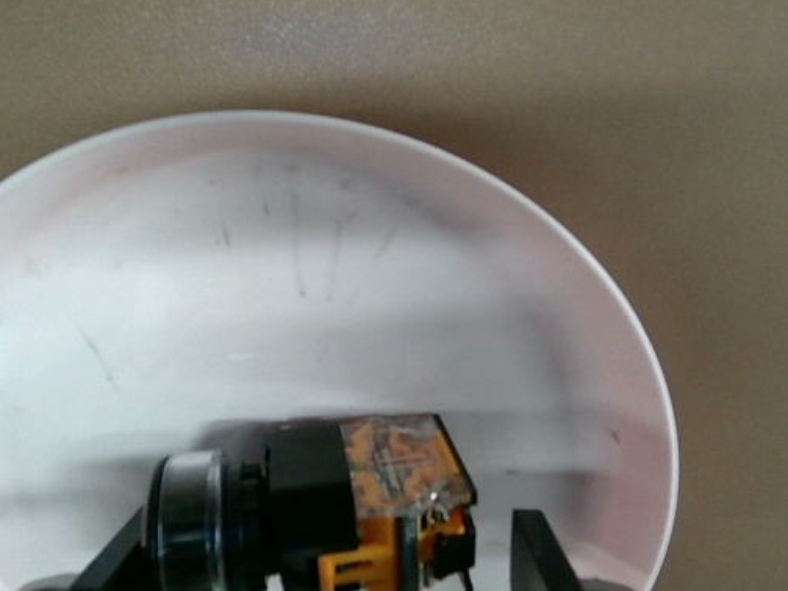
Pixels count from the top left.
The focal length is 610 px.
If I poke the pink plate at x=275, y=272 on its left side, will it slide toward the centre of the photo?
Answer:
Yes.
Suppose a robot must pull the pink plate at x=275, y=272, not push it, so it ends up further off-centre in the image. Which side of the pink plate at x=275, y=272 should the gripper hold, right or left?
Answer:
Left.
